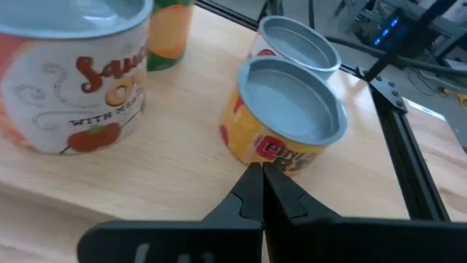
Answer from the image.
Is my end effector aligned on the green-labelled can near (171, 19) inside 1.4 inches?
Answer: no
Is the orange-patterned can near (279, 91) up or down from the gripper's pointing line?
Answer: up
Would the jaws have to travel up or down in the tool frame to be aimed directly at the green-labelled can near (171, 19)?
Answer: up
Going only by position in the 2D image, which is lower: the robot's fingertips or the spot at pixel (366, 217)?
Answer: the spot at pixel (366, 217)
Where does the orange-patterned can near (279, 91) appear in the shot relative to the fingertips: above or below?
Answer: above
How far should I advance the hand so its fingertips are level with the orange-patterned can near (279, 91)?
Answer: 0.043 meters
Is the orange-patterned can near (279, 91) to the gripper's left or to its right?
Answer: right
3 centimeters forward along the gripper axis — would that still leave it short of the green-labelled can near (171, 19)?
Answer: yes
